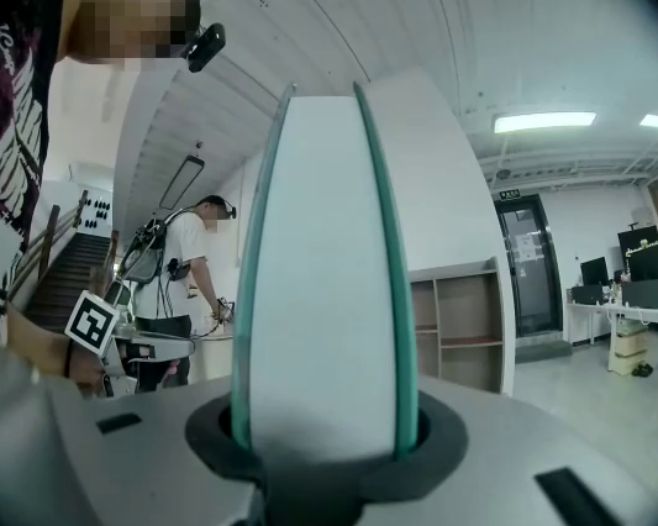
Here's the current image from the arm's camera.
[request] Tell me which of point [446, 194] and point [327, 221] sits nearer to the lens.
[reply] Point [327, 221]
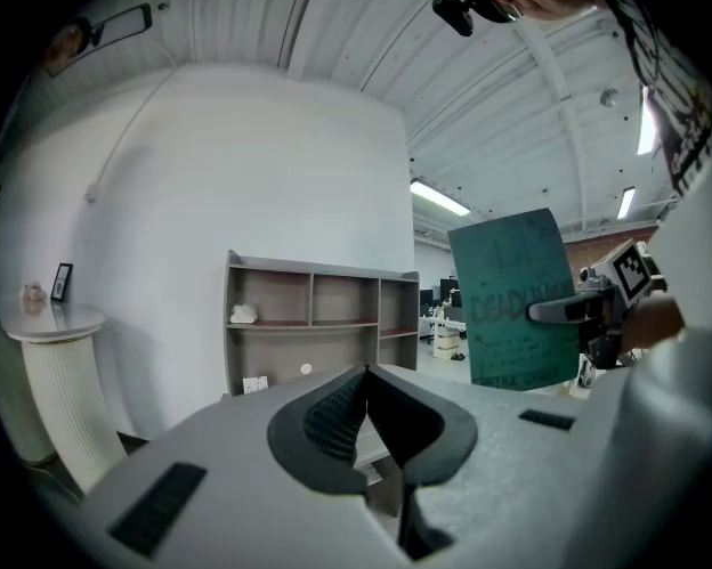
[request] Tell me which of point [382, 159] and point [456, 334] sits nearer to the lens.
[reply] Point [382, 159]
